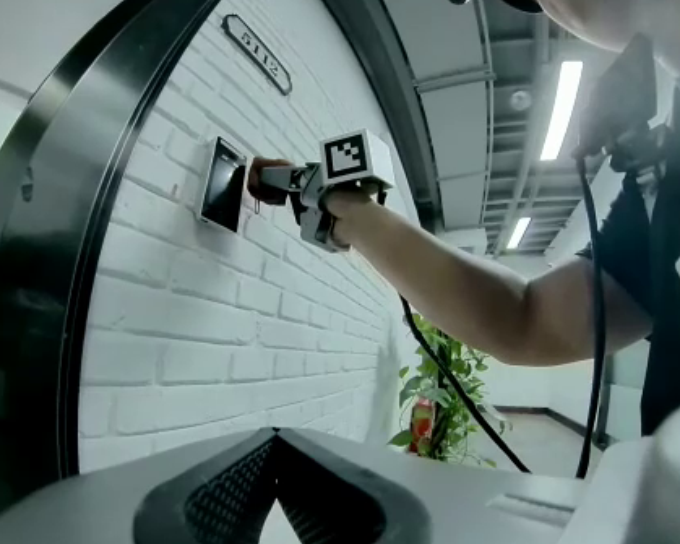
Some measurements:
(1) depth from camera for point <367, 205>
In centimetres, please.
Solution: ~33.2 cm.
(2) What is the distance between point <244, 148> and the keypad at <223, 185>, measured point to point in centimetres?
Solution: ~14.5 cm.
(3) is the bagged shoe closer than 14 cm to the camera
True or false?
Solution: Can't see any bagged shoe.
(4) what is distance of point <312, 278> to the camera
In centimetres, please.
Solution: ~64.5 cm.
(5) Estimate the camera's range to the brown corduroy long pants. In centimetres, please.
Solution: Can't see any brown corduroy long pants.
